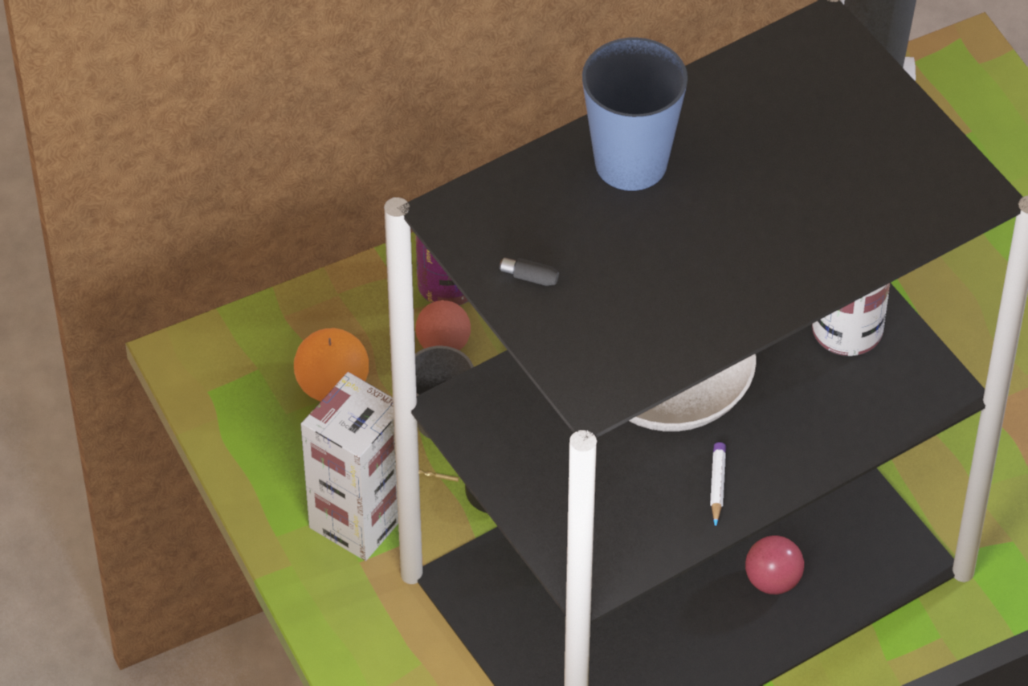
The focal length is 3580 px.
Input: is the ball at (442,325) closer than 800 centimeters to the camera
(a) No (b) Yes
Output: (b)
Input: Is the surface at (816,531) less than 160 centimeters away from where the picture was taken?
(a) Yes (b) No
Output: (b)
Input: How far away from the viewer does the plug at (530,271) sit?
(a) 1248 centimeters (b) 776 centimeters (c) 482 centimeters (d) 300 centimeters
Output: (d)
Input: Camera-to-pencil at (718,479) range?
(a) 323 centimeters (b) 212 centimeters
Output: (a)
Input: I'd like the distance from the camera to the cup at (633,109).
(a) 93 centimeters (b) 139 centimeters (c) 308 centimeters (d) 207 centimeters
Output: (c)
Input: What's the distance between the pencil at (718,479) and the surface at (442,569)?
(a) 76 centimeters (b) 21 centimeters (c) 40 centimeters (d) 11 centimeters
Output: (c)
